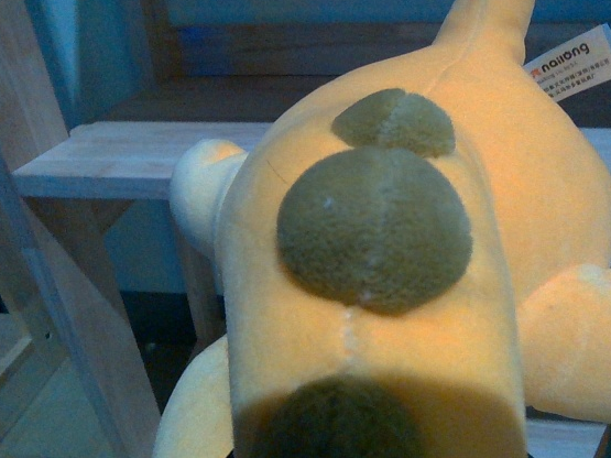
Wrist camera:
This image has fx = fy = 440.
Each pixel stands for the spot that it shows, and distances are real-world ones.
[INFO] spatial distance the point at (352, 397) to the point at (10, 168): 31.9 cm
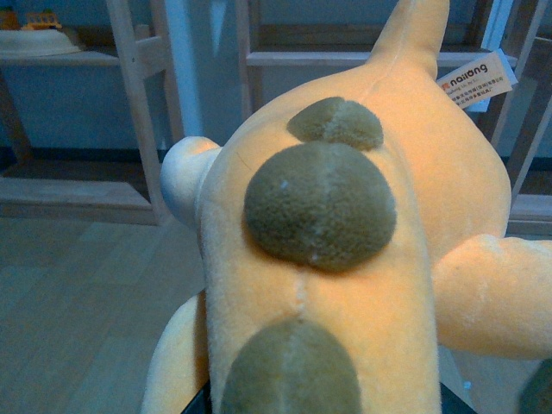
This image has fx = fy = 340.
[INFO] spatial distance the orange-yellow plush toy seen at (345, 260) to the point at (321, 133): 2.8 cm
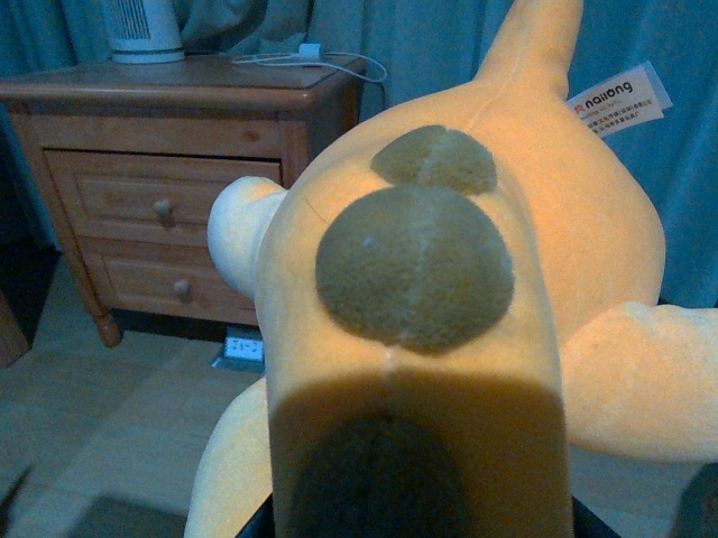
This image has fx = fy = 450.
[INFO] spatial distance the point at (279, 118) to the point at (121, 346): 58.7 cm
